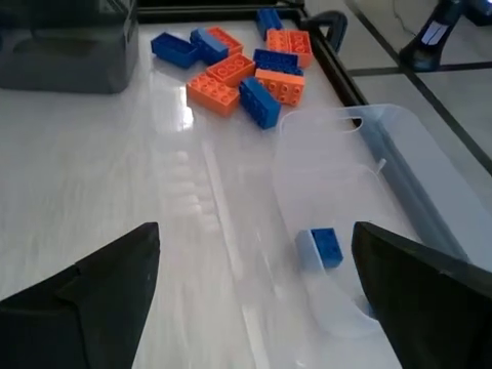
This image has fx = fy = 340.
Estimate the orange block at (217, 96)'s real width, not how big it looks in the image. Tell me briefly.
Answer: The orange block at (217, 96) has a width of 3.5 centimetres.
The blue block at (172, 49): how wide? Tell me briefly.
Answer: To fit around the blue block at (172, 49), the fingers should spread 3.7 centimetres.
The orange block at (217, 96) length? Tell me briefly.
Answer: The overall length of the orange block at (217, 96) works out to 6.8 centimetres.
How far away from the viewer does the blue block at (172, 49) sit? Tell me briefly.
Answer: In this image, the depth of the blue block at (172, 49) is roughly 46.7 centimetres.
